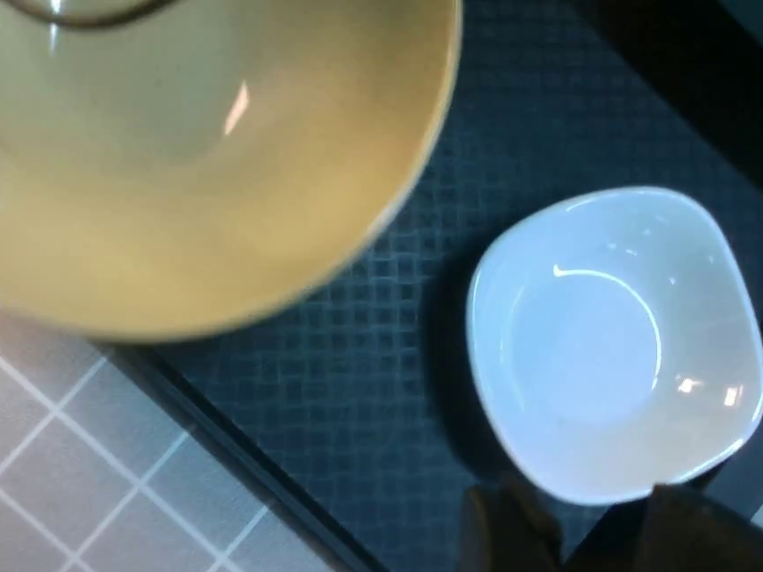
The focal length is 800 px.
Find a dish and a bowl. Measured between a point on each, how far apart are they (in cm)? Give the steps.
Dish: pixel (615, 348), depth ~ 37.3 cm
Bowl: pixel (124, 159), depth ~ 34.0 cm
Difference across the image ~ 23.4 cm
Depth difference = 37.3 - 34.0 = 3.3 cm
Total distance = sqrt(difference across the image**2 + depth difference**2) = sqrt(23.4**2 + 3.3**2) = 23.6 cm
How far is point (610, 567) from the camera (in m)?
0.354
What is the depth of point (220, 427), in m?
0.353
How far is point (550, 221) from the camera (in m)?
0.344
